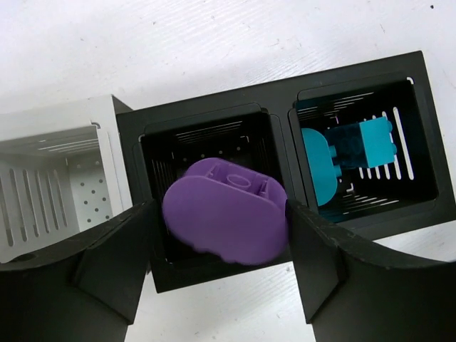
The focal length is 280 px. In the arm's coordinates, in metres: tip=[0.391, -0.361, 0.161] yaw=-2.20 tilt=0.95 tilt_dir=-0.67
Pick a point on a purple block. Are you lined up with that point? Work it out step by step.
Purple block: at (224, 209)
Going straight down, the gripper lands at: (219, 205)
Gap right in the image ≈ 0.003 m
Gap up in the image ≈ -0.002 m
Image right, in the arm's axes = (cos(yaw), sin(yaw)) = (cos(-2.20), sin(-2.20)) = (-0.589, -0.808)
Image up, in the arm's axes = (-sin(yaw), cos(yaw)) = (0.808, -0.589)
Move = gap right * image right + gap up * image up = 0.003 * (-0.589, -0.808) + (-0.002) * (0.808, -0.589) = (-0.003, -0.001) m
Goal = tip + move = (0.391, -0.361) + (-0.003, -0.001) = (0.388, -0.362) m
Distance to move = sqrt((-0.003)^2 + (-0.001)^2) = 0.003 m
Lined up (within 0.02 m)? 0.003 < 0.02, so yes
